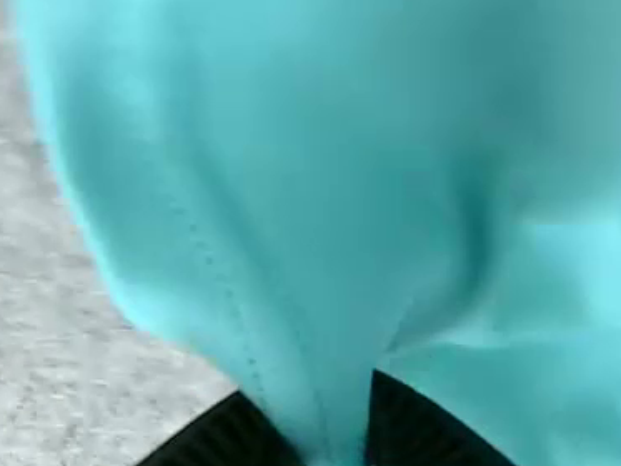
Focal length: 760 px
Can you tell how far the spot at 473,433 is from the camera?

106 millimeters

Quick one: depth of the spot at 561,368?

163 millimeters

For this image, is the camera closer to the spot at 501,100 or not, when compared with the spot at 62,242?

yes

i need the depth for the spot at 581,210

134 millimeters

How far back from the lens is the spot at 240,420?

111 millimeters

